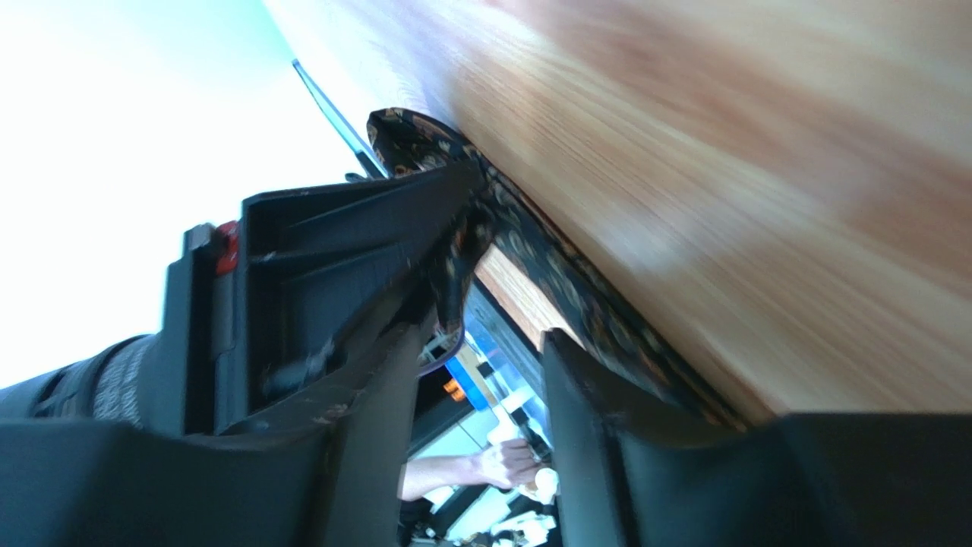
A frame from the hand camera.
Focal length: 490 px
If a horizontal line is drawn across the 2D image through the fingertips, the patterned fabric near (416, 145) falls above it.
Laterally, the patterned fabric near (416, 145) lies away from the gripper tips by 2.3 centimeters left.
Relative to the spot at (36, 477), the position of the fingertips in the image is higher.
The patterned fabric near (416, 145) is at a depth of 18.0 centimeters.
